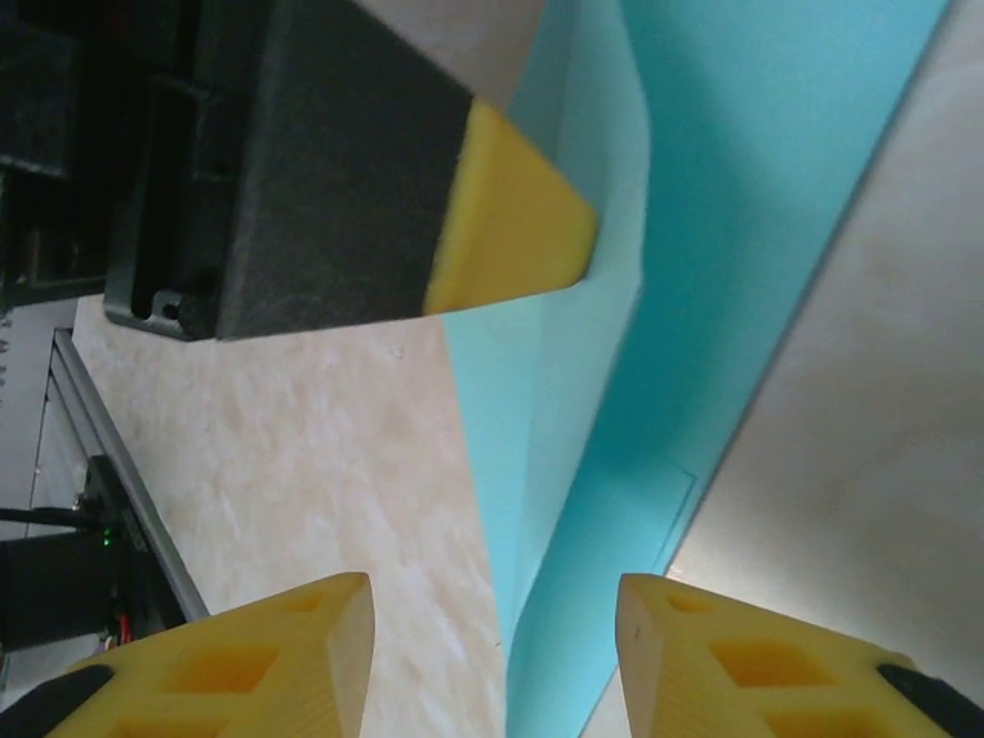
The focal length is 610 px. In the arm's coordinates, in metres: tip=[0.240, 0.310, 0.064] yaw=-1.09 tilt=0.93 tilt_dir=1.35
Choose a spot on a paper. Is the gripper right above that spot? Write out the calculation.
Paper: pixel (754, 122)
Spot straight below the gripper: (667, 555)
Gap right in the image ≈ 0.023 m
Gap up in the image ≈ 0.088 m
Image right, in the arm's axes = (cos(yaw), sin(yaw)) = (cos(-1.09), sin(-1.09)) = (0.462, -0.887)
Image up, in the arm's axes = (-sin(yaw), cos(yaw)) = (0.887, 0.462)
Move = gap right * image right + gap up * image up = 0.023 * (0.462, -0.887) + 0.088 * (0.887, 0.462) = (0.089, 0.020) m
New position = tip + move = (0.240, 0.310) + (0.089, 0.020) = (0.329, 0.330) m
Distance to move = sqrt(0.089^2 + 0.020^2) = 0.091 m
Lined up (within 0.02 m)? 0.091 >= 0.02, so no
